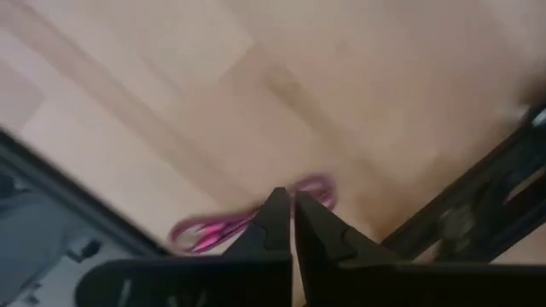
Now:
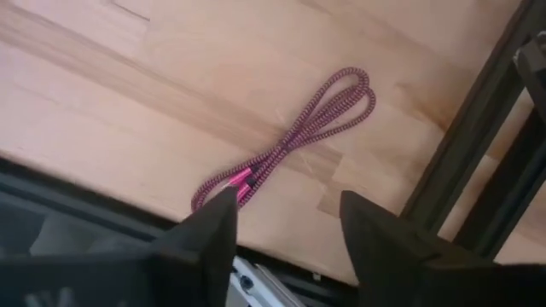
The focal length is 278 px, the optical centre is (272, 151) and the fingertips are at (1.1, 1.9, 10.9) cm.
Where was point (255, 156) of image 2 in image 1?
[228, 215]
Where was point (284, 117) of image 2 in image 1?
[259, 190]
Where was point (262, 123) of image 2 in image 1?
[242, 191]
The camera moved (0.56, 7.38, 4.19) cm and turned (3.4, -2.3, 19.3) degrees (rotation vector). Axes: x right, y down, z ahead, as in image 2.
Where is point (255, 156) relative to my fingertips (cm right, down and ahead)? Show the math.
In image 1: (228, 215)
Lens distortion: small
Corrected for the turn = (228, 215) rotated by (-3.4, 2.3, -19.3) degrees = (265, 241)
Parallax in y = 241 - 156 = 85 px
Pixels from centre = 241 - 151 = 90 px
Depth = (focal length * move down - pixels from centre * move ahead) / parallax = (278 * 7.38 - 90 * 4.19) / 85 = (2051.64 - 377.1) / 85 = 1674.54 / 85 = 19.7 cm
Right of the camera = (x - centre x) * depth / focal length = (255 - 272) * 19.7 / 278 = -1.2 cm
Down from the camera = (y - centre y) * depth / focal length = (156 - 151) * 19.7 / 278 = 0.4 cm
Offset = (right, down, depth) - fingertips = (-1.2, 0.4, 19.7) - (1.1, 1.9, 10.9) = (-2.3, -1.5, 8.8) cm
Between the fingers? no
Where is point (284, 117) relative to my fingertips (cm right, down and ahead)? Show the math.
In image 1: (259, 190)
Lens distortion: small
Corrected for the turn = (259, 190) rotated by (-3.4, 2.3, -19.3) degrees = (286, 207)
Parallax in y = 207 - 117 = 90 px
Pixels from centre = 207 - 151 = 56 px
Depth = (focal length * move down - pixels from centre * move ahead) / parallax = (278 * 7.38 - 56 * 4.19) / 90 = (2051.64 - 234.64) / 90 = 1817 / 90 = 20.2 cm
Right of the camera = (x - centre x) * depth / focal length = (284 - 272) * 20.2 / 278 = 0.9 cm
Down from the camera = (y - centre y) * depth / focal length = (117 - 151) * 20.2 / 278 = -2.5 cm
Offset = (right, down, depth) - fingertips = (0.9, -2.5, 20.2) - (1.1, 1.9, 10.9) = (-0.2, -4.4, 9.3) cm
Between the fingers? no
